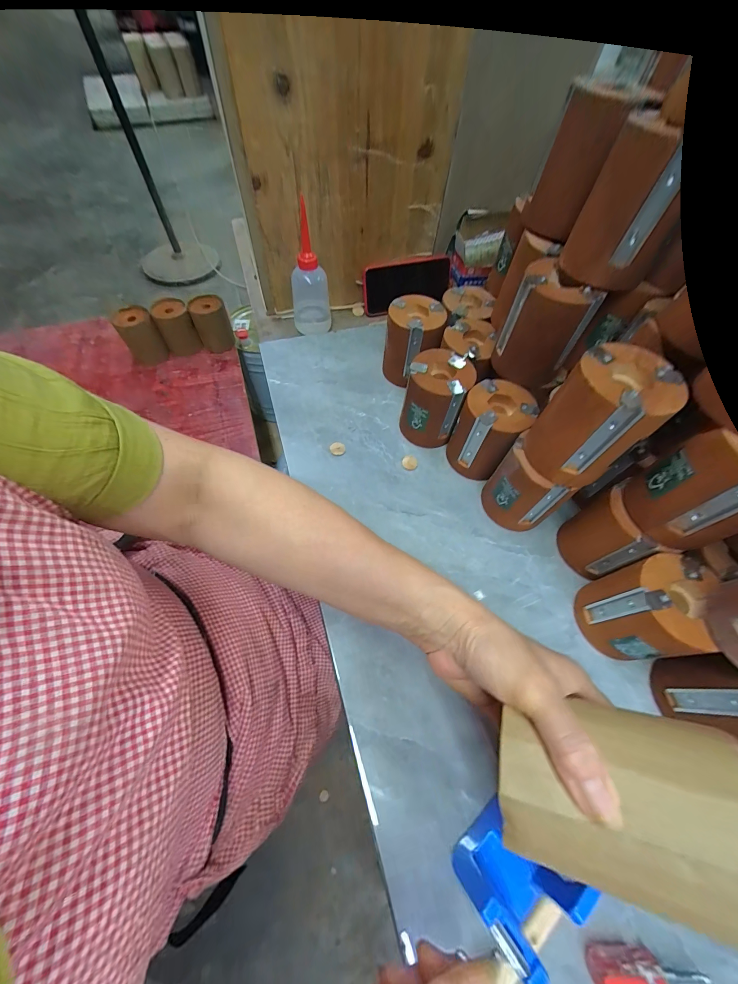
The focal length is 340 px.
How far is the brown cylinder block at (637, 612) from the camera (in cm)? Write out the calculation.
Endpoints: (573, 606), (702, 606)
Physical span ≈ 12.2 cm
Apparent span = 702 − 573 = 129 px
Distance = focal length × physical span ÷ apparent span = 340 × 12.2 ÷ 129 = 32.2 cm
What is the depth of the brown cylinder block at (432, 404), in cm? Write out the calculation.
Endpoints: (453, 353), (411, 443)
Physical span ≈ 13.0 cm
Apparent span = √((453 − 411)² + (443 − 353)²) = 99 px
Distance = focal length × physical span ÷ apparent span = 340 × 13.0 ÷ 99 = 44.6 cm
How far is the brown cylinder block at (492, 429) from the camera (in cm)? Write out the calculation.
Endpoints: (521, 387), (455, 471)
Physical span ≈ 13.1 cm
Apparent span = √((521 − 455)² + (471 − 387)²) = 107 px
Distance = focal length × physical span ÷ apparent span = 340 × 13.1 ÷ 107 = 41.6 cm
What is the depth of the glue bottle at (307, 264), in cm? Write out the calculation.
Endpoints: (300, 193), (317, 334)
Physical span ≈ 22.2 cm
Apparent span = √((317 − 300)² + (334 − 193)²) = 142 px
Distance = focal length × physical span ÷ apparent span = 340 × 22.2 ÷ 142 = 53.2 cm
